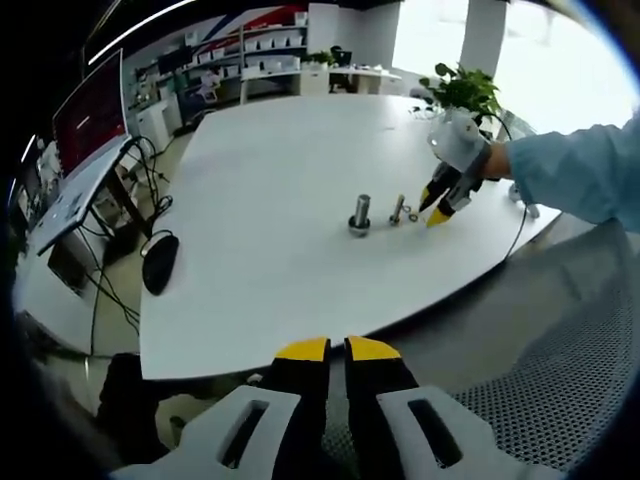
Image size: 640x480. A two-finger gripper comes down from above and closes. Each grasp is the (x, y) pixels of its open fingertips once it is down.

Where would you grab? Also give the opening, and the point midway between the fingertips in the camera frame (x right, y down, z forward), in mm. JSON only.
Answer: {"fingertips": [[152, 212], [177, 197]], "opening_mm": 78, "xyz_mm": [-402, -91, 379]}

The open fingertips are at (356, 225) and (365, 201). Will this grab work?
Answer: Yes

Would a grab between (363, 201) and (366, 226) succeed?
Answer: Yes

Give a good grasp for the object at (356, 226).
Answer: [[348, 203], [373, 225]]

